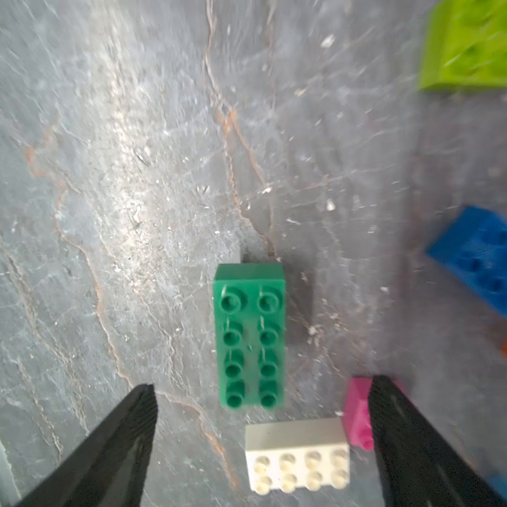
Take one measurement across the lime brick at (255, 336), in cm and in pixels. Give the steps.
Physical size ≈ 3.0 cm
Endpoints: (216, 336), (284, 336)
Apparent size = 284 - 216 = 68 px
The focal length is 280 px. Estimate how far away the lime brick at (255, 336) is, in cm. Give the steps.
Distance = focal length × physical size / apparent size = 280 × 3.0 / 68 = 12.4 cm
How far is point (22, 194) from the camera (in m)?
0.148
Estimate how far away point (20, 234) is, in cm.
15.5
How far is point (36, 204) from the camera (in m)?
0.150
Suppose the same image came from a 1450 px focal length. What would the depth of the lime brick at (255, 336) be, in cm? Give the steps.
Distance = focal length × physical size / apparent size = 1450 × 3.0 / 68 = 64.0 cm
